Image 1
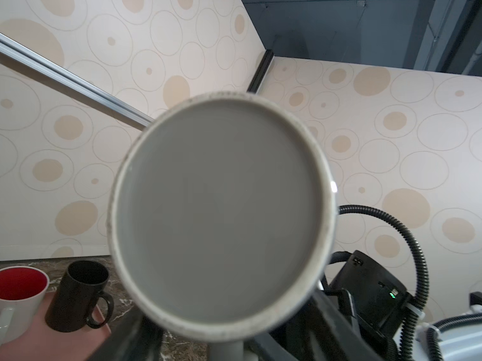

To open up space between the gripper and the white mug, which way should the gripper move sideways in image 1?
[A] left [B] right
B
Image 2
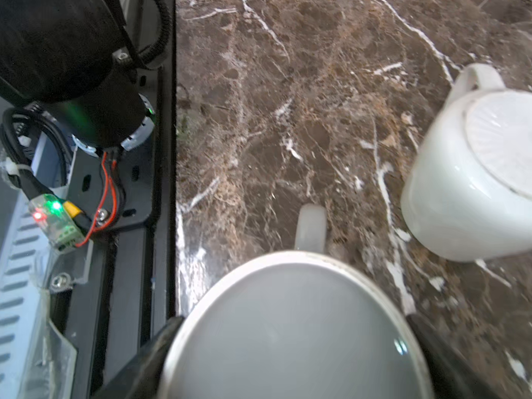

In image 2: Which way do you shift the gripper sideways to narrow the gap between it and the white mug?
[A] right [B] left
A
